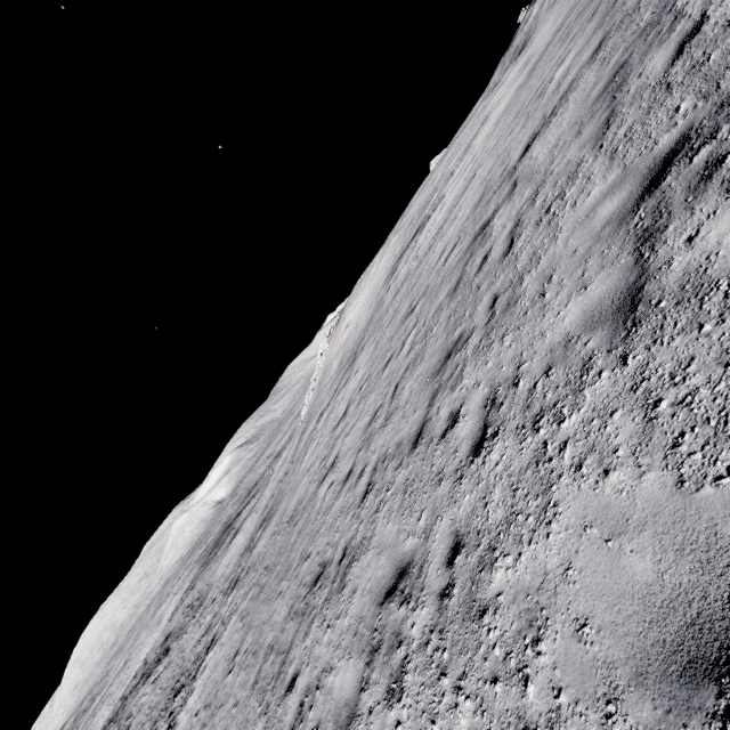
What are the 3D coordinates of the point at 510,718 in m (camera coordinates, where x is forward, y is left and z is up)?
(2.64, -1.05, -2.56)

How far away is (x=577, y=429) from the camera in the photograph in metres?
3.31

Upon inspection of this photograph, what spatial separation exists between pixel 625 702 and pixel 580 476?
1.43 metres

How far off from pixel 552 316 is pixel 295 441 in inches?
1122

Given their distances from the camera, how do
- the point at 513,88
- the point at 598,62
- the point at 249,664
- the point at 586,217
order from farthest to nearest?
the point at 513,88 → the point at 249,664 → the point at 598,62 → the point at 586,217

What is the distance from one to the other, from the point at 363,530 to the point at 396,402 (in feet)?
10.6

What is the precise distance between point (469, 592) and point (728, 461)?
2.51 metres

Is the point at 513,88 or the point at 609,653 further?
the point at 513,88

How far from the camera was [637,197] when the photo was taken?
4082mm

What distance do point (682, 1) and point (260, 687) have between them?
15020 mm

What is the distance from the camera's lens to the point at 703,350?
258 cm

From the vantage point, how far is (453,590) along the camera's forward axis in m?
3.87

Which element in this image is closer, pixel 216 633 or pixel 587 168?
pixel 587 168

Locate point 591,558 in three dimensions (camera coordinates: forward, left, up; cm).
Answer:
(264, -164, -140)

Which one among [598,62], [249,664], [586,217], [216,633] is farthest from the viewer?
[216,633]

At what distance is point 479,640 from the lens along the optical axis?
3232 mm

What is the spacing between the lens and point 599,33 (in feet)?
27.7

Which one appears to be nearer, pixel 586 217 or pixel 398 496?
pixel 586 217

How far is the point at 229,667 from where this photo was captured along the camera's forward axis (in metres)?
12.9

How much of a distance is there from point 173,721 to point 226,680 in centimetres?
1071

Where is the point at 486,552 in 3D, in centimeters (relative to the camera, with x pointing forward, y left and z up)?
(367, -122, -189)

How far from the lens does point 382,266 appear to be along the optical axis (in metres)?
27.6

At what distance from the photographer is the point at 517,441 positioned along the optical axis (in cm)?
403
